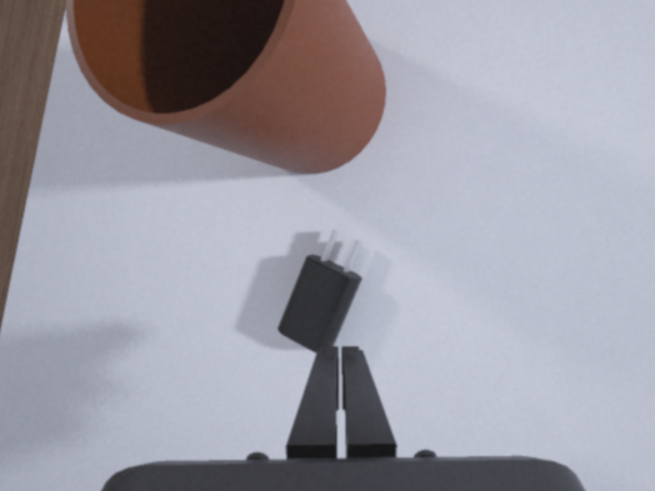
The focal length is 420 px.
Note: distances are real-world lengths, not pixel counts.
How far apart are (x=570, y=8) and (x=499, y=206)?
90 millimetres

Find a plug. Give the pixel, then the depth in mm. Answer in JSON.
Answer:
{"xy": [320, 299], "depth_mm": 202}

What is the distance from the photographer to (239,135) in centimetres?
13.7

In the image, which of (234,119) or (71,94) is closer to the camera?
(234,119)

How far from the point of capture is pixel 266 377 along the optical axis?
9.16 inches

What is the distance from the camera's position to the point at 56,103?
27.8 cm

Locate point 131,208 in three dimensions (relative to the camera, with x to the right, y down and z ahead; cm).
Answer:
(-11.9, -2.3, 26.0)

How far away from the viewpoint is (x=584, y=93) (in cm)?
17.8

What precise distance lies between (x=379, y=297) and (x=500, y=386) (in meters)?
0.068

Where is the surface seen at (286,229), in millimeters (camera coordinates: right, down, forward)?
(-22, -9, 226)

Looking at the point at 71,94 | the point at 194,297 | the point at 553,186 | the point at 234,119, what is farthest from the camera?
the point at 71,94

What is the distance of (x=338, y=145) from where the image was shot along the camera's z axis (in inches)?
7.29

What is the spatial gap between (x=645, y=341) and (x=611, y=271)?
0.032 metres

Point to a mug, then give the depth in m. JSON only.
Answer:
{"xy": [210, 33], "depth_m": 0.187}

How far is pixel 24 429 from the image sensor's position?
0.295 meters

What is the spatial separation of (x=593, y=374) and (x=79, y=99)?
32.4 cm

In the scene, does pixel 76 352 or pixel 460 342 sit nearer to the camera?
pixel 460 342

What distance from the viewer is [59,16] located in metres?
1.232

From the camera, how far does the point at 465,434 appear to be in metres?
0.199
